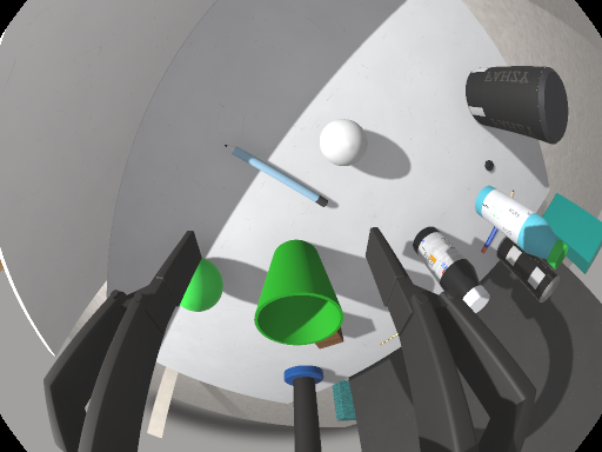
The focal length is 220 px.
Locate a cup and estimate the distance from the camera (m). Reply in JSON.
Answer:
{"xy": [298, 311], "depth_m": 0.233}

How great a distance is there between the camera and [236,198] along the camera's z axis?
226mm

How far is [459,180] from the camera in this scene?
226mm

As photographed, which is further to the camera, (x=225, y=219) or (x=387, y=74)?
(x=225, y=219)

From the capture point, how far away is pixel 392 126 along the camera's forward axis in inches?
7.71

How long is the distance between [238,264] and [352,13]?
311mm

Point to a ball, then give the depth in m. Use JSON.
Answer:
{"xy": [343, 143], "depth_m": 0.164}

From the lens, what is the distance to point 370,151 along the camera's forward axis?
0.684 ft

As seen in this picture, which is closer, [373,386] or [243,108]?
[243,108]

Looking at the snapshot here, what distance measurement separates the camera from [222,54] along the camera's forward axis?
0.155 metres

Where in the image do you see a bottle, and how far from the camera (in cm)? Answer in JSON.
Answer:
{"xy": [450, 267], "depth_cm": 19.2}

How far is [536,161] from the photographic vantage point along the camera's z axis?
0.684ft

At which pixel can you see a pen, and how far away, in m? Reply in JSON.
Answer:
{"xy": [278, 174], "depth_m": 0.208}

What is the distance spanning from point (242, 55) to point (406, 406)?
96.4cm

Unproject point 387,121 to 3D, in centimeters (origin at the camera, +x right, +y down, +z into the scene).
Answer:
(8.7, -10.5, 19.4)

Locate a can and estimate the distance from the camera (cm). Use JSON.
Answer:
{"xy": [507, 110], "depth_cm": 12.2}

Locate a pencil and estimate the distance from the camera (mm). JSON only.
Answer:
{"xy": [492, 234], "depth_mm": 264}

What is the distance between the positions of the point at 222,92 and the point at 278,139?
73 mm

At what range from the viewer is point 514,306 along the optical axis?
418 mm

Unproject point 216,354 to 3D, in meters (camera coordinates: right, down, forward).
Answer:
(-0.174, 0.266, 0.381)

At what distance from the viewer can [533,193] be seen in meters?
0.237

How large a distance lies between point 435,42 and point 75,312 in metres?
0.835
